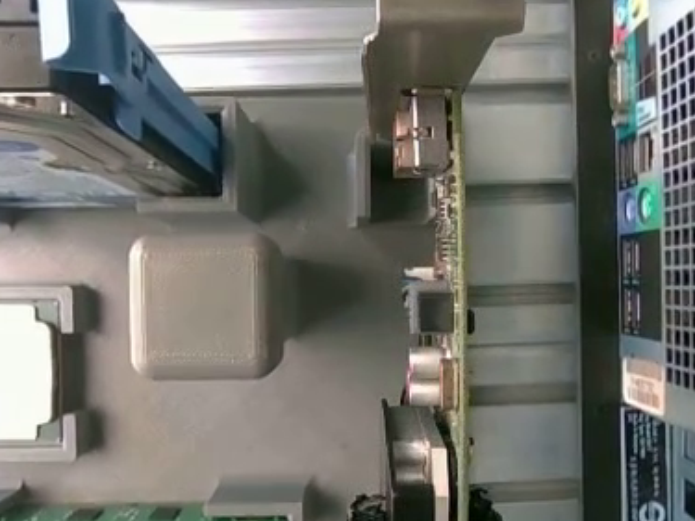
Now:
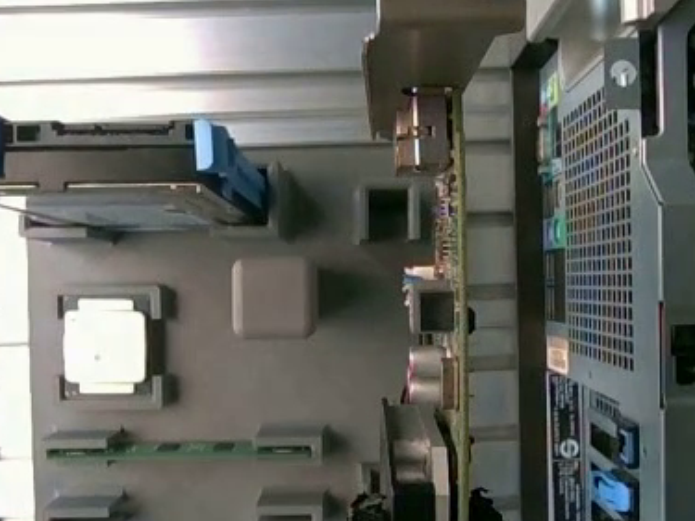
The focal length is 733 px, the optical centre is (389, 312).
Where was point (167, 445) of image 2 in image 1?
[84, 512]
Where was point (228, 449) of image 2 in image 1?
[170, 520]
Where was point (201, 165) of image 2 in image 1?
[48, 53]
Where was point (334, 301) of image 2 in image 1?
[321, 305]
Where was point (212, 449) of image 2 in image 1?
[147, 519]
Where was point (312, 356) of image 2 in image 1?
[290, 385]
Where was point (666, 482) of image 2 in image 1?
out of view
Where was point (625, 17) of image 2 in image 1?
out of view
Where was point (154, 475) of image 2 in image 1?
out of view
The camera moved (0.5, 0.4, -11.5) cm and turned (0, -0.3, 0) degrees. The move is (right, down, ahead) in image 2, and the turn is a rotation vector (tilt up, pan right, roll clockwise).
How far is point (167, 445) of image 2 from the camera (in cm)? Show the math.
Match in image 1: (84, 512)
Lens distortion: small
Without the rotation = (84, 512) rotated by (0, 0.3, 0) degrees = (88, 512)
Shift in x = 88 − 167 = -79 px
Pixels from centre = 88 − 389 = -301 px
Depth = (focal length × move right − pixels from centre × move ahead) ÷ shift = (733 × 0.5 − (-301) × (-11.5)) ÷ (-79) = (366.5 − 3461.5) ÷ (-79) = -3095 ÷ (-79) = 39.2 cm
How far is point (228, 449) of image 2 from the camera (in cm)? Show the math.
Match in image 1: (170, 520)
Lens distortion: small
Without the rotation = (170, 520) rotated by (0, 0.3, 0) degrees = (174, 520)
Shift in y = 520 − 449 = 71 px
Pixels from centre = 520 − 312 = 208 px
Depth = (focal length × move down − pixels from centre × move ahead) ÷ shift = (733 × 0.4 − 208 × (-11.5)) ÷ 71 = (293.2 − (-2392)) ÷ 71 = 2685.2 ÷ 71 = 37.8 cm
